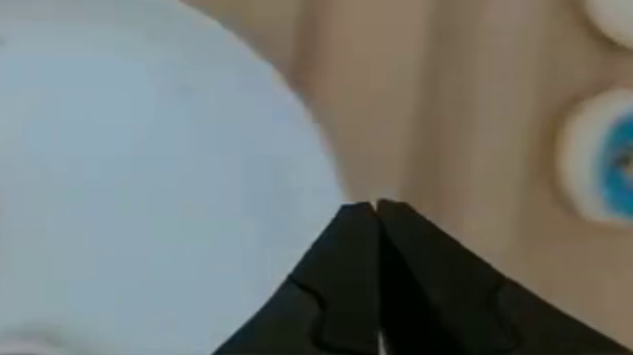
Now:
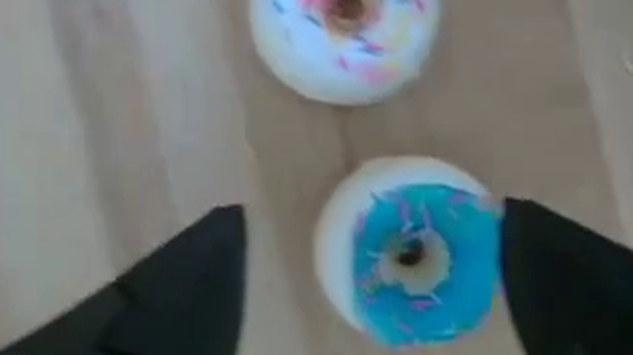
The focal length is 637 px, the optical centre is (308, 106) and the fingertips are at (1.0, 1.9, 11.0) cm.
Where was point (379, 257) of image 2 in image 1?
[615, 152]
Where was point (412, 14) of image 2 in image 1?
out of view
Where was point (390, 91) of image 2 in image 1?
out of view
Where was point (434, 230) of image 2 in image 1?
out of view
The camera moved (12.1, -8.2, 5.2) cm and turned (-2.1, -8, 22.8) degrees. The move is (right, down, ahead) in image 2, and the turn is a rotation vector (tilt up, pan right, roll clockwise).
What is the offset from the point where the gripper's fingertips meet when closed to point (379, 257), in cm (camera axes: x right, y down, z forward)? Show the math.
Same point in image 1: (615, 152)
Lens distortion: small
Corrected for the turn = (615, 152) rotated by (2.1, 8, -22.8) degrees = (720, -19)
Disparity in x = 720 − 379 = 341 px
Pixels from centre = 720 − 308 = 412 px
Depth = (focal length × move right − pixels from centre × move ahead) ÷ disparity = (637 × 12.1 − 412 × 5.2) ÷ 341 = (7707.7 − 2142.4) ÷ 341 = 5565.3 ÷ 341 = 16.3 cm
Right of the camera = (x − centre x) × depth ÷ focal length = (379 − 308) × 16.3 ÷ 637 = 1.8 cm
Down from the camera = (y − centre y) × depth ÷ focal length = (257 − 106) × 16.3 ÷ 637 = 3.9 cm
Offset = (right, down, depth) − fingertips = (1.8, 3.9, 16.3) − (1.0, 1.9, 11.0) = (0.8, 2.0, 5.3) cm
Between the fingers? no
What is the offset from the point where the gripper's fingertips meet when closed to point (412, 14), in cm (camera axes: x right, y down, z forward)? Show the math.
Same point in image 1: out of view, so can't triangulate
Depth by eye ≈ 15.7 cm
Right of the camera = (x − centre x) × depth ÷ focal length = (412 − 308) × 15.7 ÷ 637 = 2.6 cm
Down from the camera = (y − centre y) × depth ÷ focal length = (14 − 106) × 15.7 ÷ 637 = -2.3 cm
Offset = (right, down, depth) − fingertips = (2.6, -2.3, 15.7) − (1.0, 1.9, 11.0) = (1.6, -4.2, 4.7) cm
Between the fingers? no
